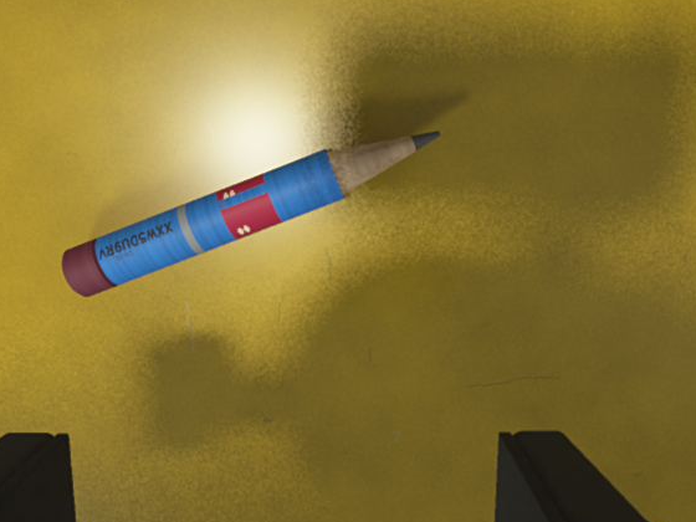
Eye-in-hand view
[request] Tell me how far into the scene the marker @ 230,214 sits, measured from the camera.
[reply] Around 15.9cm.
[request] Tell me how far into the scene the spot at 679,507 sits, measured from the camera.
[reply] Around 19.0cm.
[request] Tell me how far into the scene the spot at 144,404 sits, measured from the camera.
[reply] Around 18.4cm.
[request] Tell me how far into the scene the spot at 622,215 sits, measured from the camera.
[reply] Around 17.3cm.
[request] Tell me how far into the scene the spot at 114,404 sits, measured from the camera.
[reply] Around 18.4cm.
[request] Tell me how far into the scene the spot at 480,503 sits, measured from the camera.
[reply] Around 19.0cm.
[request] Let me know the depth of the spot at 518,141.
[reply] Around 17.0cm.
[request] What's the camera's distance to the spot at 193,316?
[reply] Around 17.9cm.
